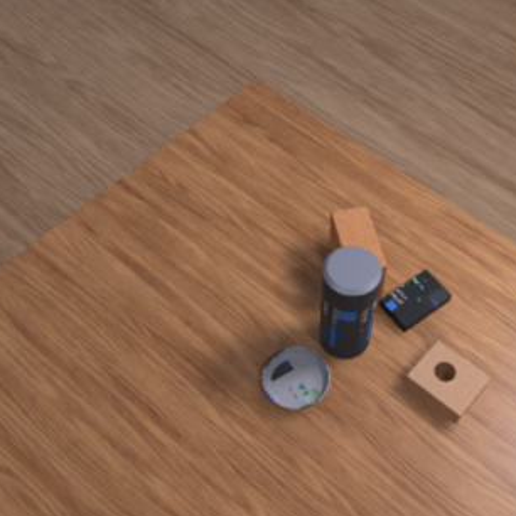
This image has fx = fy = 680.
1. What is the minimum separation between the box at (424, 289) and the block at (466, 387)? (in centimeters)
Approx. 3.4 centimetres.
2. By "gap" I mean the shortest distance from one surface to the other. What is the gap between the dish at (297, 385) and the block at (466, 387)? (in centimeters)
Approx. 7.5 centimetres.
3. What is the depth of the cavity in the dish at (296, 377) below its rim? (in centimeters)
Approx. 1.2 centimetres.
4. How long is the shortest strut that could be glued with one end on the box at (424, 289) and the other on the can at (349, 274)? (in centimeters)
Approx. 2.8 centimetres.
